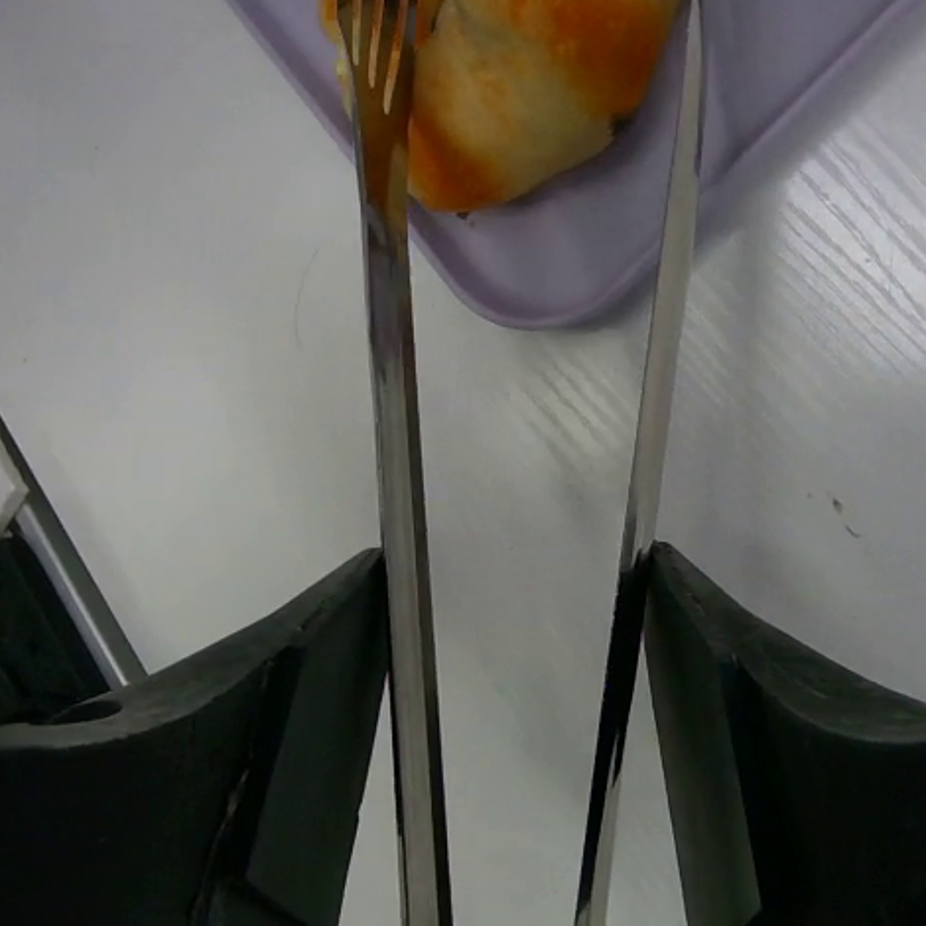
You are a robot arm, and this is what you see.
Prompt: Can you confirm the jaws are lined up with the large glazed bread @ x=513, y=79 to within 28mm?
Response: no

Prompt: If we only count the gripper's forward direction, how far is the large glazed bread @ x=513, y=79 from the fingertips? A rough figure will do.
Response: Still 9cm.

